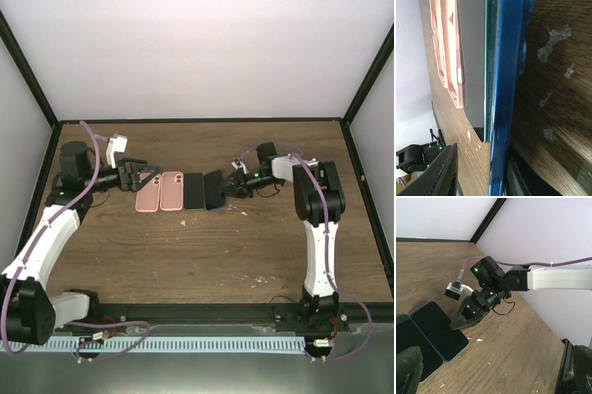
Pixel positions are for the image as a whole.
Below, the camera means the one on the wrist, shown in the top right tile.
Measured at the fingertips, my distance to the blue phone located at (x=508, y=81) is 5 cm.
